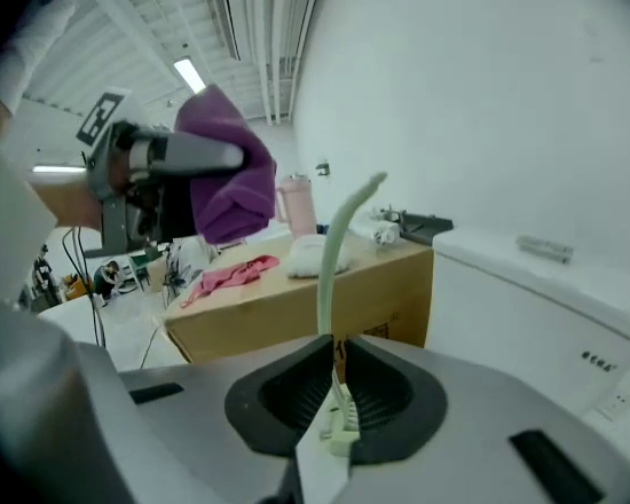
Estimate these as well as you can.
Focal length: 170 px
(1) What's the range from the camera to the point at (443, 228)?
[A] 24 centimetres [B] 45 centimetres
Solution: [B]
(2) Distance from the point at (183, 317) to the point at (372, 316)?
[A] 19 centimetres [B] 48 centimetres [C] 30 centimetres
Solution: [B]
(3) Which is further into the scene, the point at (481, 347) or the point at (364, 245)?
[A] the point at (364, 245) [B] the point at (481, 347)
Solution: [A]
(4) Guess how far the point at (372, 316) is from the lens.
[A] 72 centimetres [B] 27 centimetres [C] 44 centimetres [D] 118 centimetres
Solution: [C]
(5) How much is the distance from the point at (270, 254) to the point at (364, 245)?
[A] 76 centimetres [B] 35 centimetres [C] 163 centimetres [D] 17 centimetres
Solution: [B]
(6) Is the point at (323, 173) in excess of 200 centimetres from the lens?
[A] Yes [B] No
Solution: [B]
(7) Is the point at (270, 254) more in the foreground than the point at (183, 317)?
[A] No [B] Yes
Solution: [A]
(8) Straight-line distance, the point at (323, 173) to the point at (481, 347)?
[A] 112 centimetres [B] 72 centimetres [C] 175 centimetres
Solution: [C]
